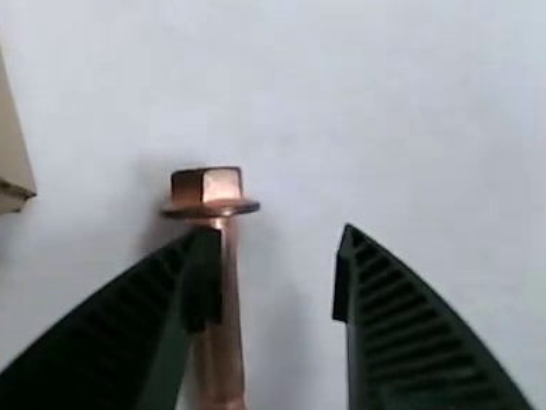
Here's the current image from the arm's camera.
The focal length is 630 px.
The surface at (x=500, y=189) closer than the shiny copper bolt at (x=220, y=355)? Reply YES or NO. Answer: NO
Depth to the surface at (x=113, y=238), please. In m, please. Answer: 0.155 m or so.
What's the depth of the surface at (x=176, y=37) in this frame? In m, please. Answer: 0.161 m, roughly.
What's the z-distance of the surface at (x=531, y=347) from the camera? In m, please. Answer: About 0.172 m.
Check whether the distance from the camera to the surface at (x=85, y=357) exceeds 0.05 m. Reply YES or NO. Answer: YES
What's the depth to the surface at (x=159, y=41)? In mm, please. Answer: 160 mm, roughly.
